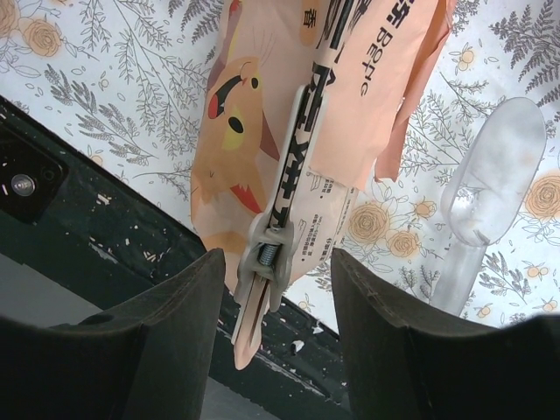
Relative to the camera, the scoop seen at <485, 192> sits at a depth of 12.4 in.
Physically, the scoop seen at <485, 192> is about 6.4 in in length.
